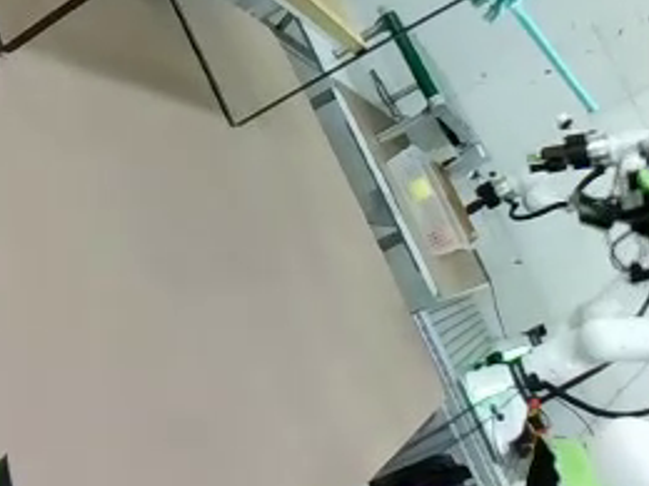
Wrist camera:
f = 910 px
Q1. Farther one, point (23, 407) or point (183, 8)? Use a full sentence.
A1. Measured from the camera, the farther of point (23, 407) and point (183, 8) is point (183, 8).

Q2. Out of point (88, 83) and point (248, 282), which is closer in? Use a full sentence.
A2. In the comparison between point (88, 83) and point (248, 282), the closer to the camera is point (88, 83).

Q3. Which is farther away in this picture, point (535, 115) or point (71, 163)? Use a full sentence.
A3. Comparing point (71, 163) and point (535, 115), the more distant object is point (535, 115).

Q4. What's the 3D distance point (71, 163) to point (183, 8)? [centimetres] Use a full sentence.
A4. Point (71, 163) and point (183, 8) sit about 43.7 cm from each other.

